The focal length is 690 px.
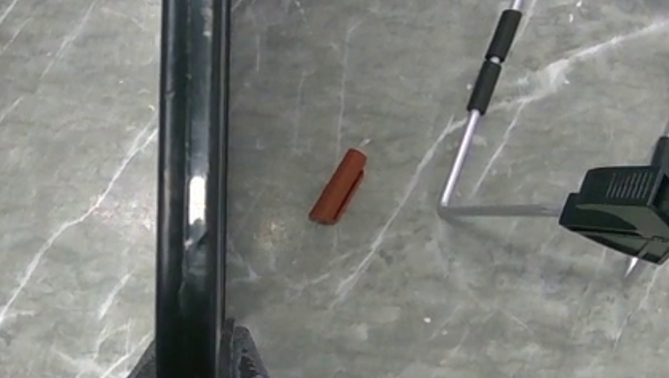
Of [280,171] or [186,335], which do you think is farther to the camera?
[280,171]

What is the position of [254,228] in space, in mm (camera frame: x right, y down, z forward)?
(-43, 21, 362)

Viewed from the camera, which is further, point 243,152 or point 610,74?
point 610,74

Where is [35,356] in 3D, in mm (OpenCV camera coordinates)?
(-157, 88, 340)

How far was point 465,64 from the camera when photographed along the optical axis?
1.275ft

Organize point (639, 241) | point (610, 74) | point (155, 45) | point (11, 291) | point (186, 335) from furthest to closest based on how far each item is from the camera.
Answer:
point (610, 74), point (155, 45), point (11, 291), point (639, 241), point (186, 335)

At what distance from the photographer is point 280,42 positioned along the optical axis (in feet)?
1.247

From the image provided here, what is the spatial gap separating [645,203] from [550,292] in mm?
166

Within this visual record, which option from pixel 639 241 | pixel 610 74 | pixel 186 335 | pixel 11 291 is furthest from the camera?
pixel 610 74

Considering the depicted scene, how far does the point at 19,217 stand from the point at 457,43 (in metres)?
0.252

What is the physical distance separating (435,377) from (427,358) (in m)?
0.011

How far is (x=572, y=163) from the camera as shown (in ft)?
1.268

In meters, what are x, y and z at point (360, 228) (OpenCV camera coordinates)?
(0.012, 0.022, 0.369)

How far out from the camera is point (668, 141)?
0.386m

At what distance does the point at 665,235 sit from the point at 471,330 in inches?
5.72

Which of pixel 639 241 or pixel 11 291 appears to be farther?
pixel 11 291

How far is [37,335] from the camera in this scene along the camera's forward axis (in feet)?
1.120

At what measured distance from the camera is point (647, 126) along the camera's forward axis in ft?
1.293

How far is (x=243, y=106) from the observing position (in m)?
0.372

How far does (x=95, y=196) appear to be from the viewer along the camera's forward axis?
35.6 centimetres

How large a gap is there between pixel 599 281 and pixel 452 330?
0.081 m

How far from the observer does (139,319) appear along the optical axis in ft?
1.143

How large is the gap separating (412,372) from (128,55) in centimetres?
22.7
